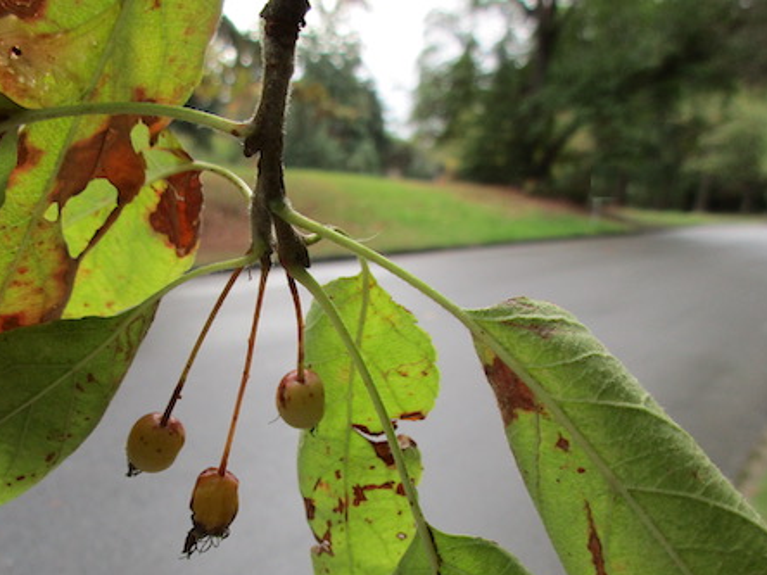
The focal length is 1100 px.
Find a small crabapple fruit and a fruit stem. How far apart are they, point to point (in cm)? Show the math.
Small crabapple fruit: at (211, 510), depth ≈ 18.9 cm
Fruit stem: at (246, 366), depth ≈ 18.7 cm
Difference in the image plane ≈ 2.5 cm
Depth difference = 18.9 - 18.7 = 0.2 cm
Distance = √(difference in the image plane² + depth difference²) = √(2.5² + 0.2²) = 2.5 cm
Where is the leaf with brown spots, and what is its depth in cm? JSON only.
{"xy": [361, 451], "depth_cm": 19.8}
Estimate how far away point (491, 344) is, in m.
0.173
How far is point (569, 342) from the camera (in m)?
0.167
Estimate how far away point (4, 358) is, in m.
0.161
